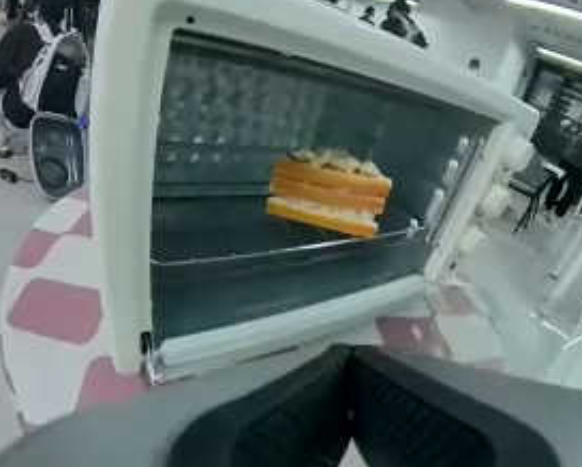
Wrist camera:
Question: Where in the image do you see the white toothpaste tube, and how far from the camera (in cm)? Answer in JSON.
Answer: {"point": null, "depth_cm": null}

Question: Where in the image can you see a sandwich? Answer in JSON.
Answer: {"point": [326, 189]}

